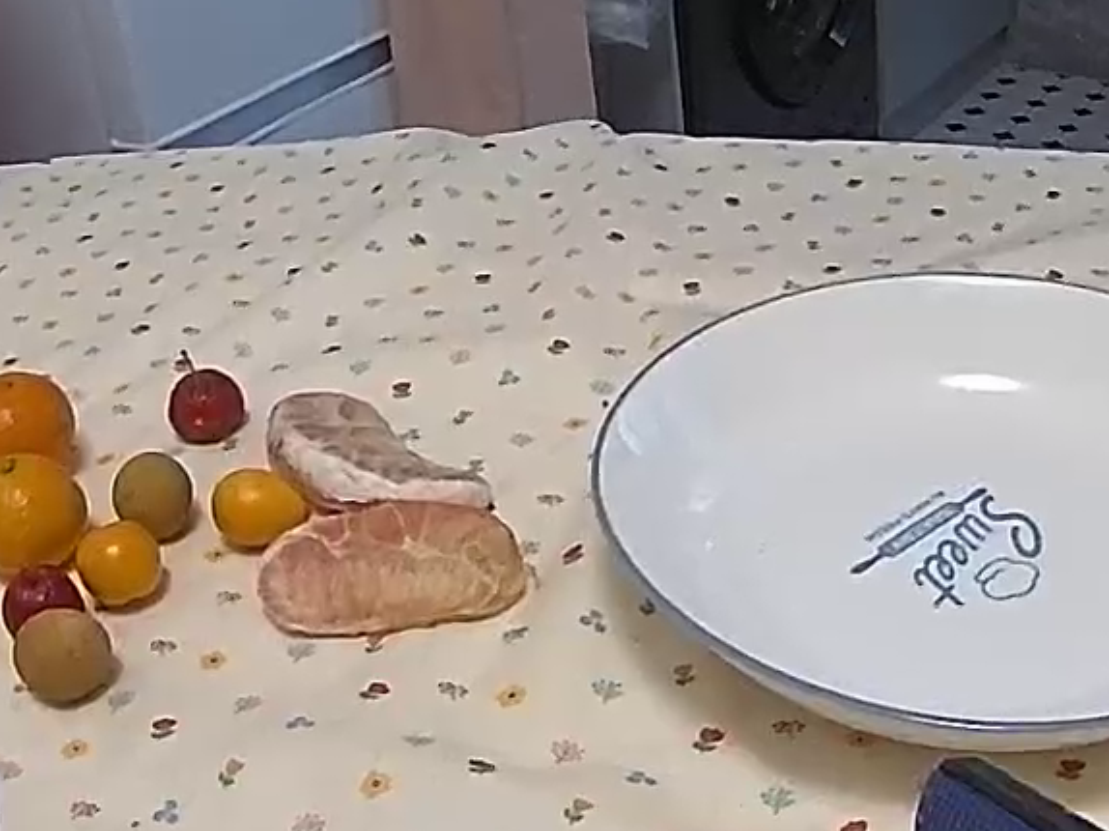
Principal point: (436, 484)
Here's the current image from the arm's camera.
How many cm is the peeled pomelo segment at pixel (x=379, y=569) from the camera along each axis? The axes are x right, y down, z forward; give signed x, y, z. (-1.9, 4.1, 39.5)
